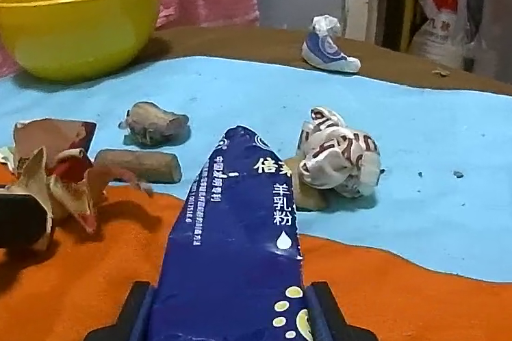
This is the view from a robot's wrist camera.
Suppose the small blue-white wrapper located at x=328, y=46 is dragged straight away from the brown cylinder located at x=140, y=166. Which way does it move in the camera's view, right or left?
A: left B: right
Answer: B
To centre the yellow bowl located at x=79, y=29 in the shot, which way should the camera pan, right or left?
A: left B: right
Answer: A
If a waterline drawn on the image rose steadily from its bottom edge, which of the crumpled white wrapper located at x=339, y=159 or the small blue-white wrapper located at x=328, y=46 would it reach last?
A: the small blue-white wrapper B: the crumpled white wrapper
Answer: A
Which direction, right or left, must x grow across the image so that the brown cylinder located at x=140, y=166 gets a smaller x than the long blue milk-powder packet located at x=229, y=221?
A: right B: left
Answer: A
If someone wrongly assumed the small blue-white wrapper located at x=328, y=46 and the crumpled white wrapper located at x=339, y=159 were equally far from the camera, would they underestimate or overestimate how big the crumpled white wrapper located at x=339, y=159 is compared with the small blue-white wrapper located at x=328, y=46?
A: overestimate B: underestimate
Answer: A
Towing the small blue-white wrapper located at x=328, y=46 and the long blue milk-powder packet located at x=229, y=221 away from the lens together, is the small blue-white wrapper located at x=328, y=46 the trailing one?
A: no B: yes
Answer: A
